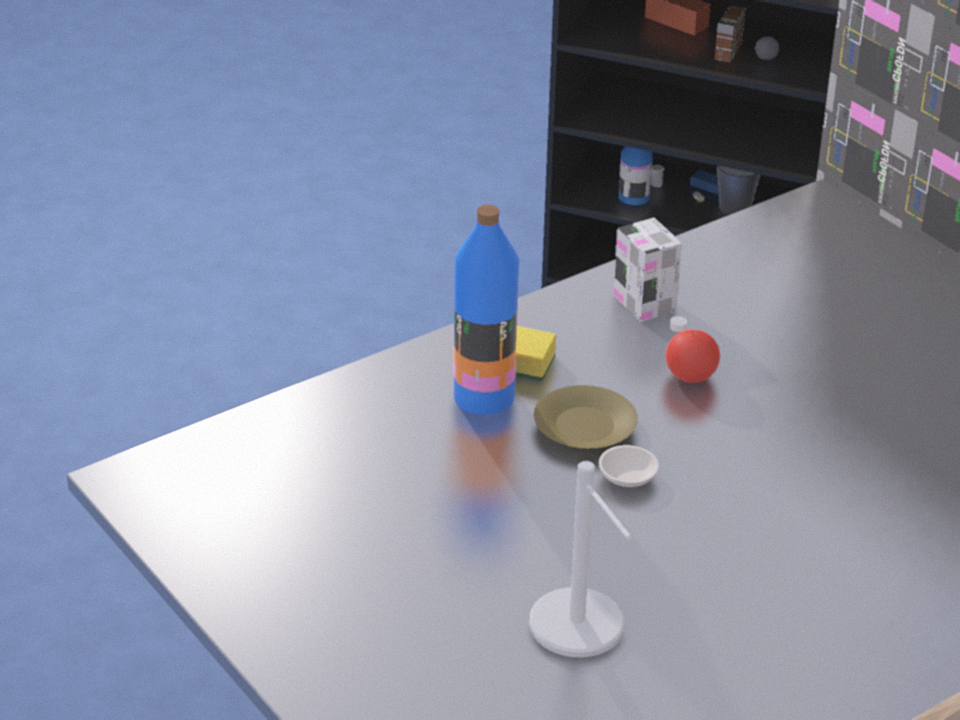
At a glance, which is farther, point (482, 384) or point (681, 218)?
point (681, 218)

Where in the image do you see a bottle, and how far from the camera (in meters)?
(485, 317), 2.868 meters

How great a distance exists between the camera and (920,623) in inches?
103.58

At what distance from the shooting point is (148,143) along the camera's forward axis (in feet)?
16.44

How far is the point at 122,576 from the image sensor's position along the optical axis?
3.76 meters

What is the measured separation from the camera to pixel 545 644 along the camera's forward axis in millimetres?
2577

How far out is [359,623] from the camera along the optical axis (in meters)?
2.61

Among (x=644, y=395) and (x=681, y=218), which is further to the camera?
(x=681, y=218)

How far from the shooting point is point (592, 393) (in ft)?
9.80

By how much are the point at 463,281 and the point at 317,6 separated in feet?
9.57

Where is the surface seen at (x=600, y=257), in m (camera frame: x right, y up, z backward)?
(0.246, 0.210, -4.298)

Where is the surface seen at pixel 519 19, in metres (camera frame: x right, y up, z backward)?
(0.105, 0.903, -5.573)

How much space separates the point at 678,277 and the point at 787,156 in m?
0.89

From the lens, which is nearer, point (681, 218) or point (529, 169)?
point (681, 218)

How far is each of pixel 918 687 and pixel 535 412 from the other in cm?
68.5

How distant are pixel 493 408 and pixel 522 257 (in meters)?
1.70

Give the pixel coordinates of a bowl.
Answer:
[628, 465]

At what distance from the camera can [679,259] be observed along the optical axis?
3.12m

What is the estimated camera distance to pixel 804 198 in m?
3.46
